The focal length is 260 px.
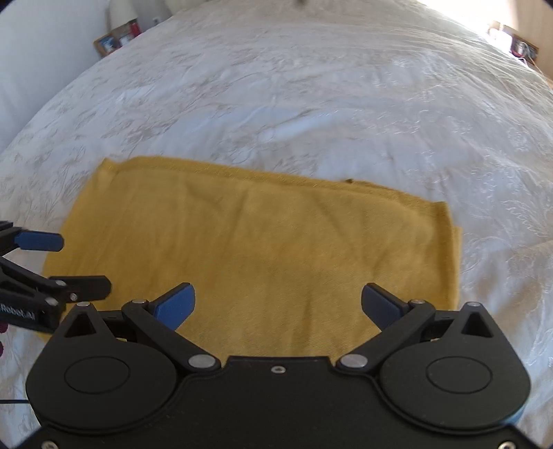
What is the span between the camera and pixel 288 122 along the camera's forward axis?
28.6 cm

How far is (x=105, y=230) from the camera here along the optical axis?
0.743 feet

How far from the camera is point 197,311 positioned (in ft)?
0.56

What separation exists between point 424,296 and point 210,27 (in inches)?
40.37

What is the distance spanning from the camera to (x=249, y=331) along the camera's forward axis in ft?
0.53

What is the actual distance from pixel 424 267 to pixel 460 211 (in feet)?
0.26

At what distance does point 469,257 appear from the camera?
6.87 inches

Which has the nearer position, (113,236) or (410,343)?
(410,343)

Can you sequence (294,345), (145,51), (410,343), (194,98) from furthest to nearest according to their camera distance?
1. (145,51)
2. (194,98)
3. (294,345)
4. (410,343)

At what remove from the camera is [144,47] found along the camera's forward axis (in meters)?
0.69

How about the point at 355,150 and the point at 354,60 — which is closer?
the point at 355,150

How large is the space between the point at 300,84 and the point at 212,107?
13.6 centimetres

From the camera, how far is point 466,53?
18.32 inches

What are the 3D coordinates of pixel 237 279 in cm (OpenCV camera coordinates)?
(-3.0, 3.9, 18.3)

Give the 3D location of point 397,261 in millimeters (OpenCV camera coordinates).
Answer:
(87, 26, 176)

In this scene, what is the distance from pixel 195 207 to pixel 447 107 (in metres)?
0.37

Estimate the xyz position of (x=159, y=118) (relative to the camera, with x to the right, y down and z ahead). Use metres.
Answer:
(-0.183, -0.165, 0.338)

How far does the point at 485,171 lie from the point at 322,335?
25.1 centimetres

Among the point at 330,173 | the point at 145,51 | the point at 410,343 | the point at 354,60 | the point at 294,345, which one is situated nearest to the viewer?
the point at 410,343

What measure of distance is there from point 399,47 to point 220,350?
686 millimetres

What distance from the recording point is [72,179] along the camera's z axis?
0.29m

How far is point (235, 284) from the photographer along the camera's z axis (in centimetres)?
18.1

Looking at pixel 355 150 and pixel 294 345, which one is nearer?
pixel 294 345
